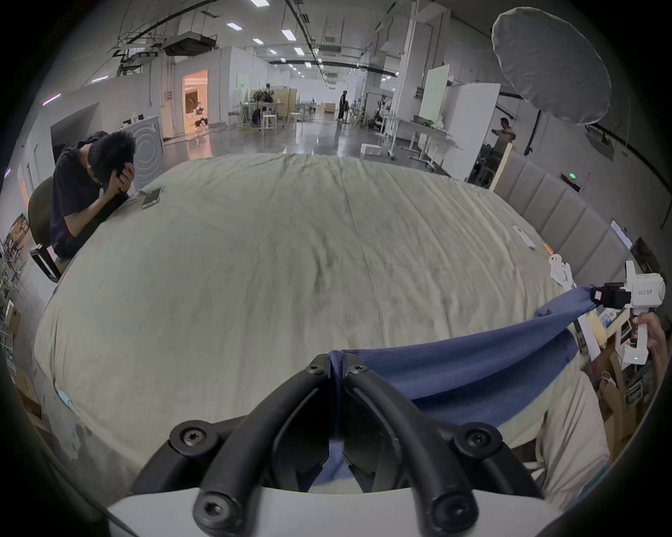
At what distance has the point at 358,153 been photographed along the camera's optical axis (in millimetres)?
2954

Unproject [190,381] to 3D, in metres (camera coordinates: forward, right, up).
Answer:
(0.180, -0.181, -0.140)

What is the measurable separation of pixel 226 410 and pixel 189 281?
22.2 centimetres

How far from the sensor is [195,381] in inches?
7.13

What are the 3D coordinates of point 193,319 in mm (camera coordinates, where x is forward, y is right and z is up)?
(239, -210, -73)

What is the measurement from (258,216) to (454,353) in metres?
0.453

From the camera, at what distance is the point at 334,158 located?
2.777 feet

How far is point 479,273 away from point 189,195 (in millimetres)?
852

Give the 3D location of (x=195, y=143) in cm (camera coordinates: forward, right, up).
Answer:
(335.1, -337.2, 303.2)

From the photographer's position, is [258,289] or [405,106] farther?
[405,106]

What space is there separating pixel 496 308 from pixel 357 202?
0.442m

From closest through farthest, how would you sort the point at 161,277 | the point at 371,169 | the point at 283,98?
the point at 161,277 → the point at 371,169 → the point at 283,98

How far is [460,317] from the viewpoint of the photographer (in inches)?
11.98

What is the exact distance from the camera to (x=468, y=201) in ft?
2.421

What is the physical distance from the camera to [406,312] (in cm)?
30.0

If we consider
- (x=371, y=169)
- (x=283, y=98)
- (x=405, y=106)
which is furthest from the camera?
(x=283, y=98)

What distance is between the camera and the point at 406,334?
0.272 metres

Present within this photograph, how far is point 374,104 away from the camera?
5067 millimetres

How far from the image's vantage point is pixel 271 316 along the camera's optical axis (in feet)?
0.870

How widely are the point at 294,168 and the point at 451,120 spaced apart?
361.4cm

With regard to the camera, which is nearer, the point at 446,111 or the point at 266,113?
the point at 446,111

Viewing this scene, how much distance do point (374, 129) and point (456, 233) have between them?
260.50 inches

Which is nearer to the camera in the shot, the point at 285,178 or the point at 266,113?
the point at 285,178
